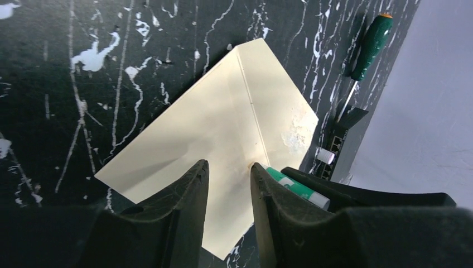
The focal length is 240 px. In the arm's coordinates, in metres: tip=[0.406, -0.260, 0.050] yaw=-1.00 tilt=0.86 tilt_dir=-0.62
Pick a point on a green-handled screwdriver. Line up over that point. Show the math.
Green-handled screwdriver: at (376, 36)
Spot straight below the gripper: (196, 145)
Offset right in the picture ≈ 0.290 m
Offset up in the picture ≈ 0.033 m
Picture right, in the arm's axes = (cos(yaw), sin(yaw)) = (cos(-1.00), sin(-1.00)) = (0.540, -0.841)
Picture up, in the arm's axes = (-sin(yaw), cos(yaw)) = (0.841, 0.540)
Move = offset right · picture right + offset up · picture up = 0.290 · (0.540, -0.841) + 0.033 · (0.841, 0.540) = (0.184, -0.226) m
Goal = tip + move = (0.406, -0.260) + (0.184, -0.226) = (0.590, -0.486) m
Distance to move = √(0.184² + (-0.226)²) = 0.291 m
Already lined up (within 0.02 m)? 0.291 ≥ 0.02, so no
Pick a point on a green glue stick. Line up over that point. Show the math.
Green glue stick: at (299, 187)
Spot straight below the gripper: (196, 145)
Offset right in the picture ≈ 0.065 m
Offset up in the picture ≈ -0.054 m
Picture right, in the arm's axes = (cos(yaw), sin(yaw)) = (cos(-1.00), sin(-1.00)) = (0.540, -0.841)
Picture up, in the arm's axes = (-sin(yaw), cos(yaw)) = (0.841, 0.540)
Move = offset right · picture right + offset up · picture up = 0.065 · (0.540, -0.841) + (-0.054) · (0.841, 0.540) = (-0.010, -0.084) m
Goal = tip + move = (0.406, -0.260) + (-0.010, -0.084) = (0.396, -0.344) m
Distance to move = √((-0.010)² + (-0.084)²) = 0.085 m
Already lined up (within 0.02 m)? 0.085 ≥ 0.02, so no
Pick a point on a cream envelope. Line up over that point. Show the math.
Cream envelope: at (240, 121)
Spot straight below the gripper: (196, 145)
Offset right in the picture ≈ 0.044 m
Offset up in the picture ≈ 0.000 m
Picture right, in the arm's axes = (cos(yaw), sin(yaw)) = (cos(-1.00), sin(-1.00)) = (0.540, -0.841)
Picture up, in the arm's axes = (-sin(yaw), cos(yaw)) = (0.841, 0.540)
Move = offset right · picture right + offset up · picture up = 0.044 · (0.540, -0.841) + 0.000 · (0.841, 0.540) = (0.024, -0.037) m
Goal = tip + move = (0.406, -0.260) + (0.024, -0.037) = (0.430, -0.297) m
Distance to move = √(0.024² + (-0.037)²) = 0.044 m
Already lined up (within 0.02 m)? 0.044 ≥ 0.02, so no
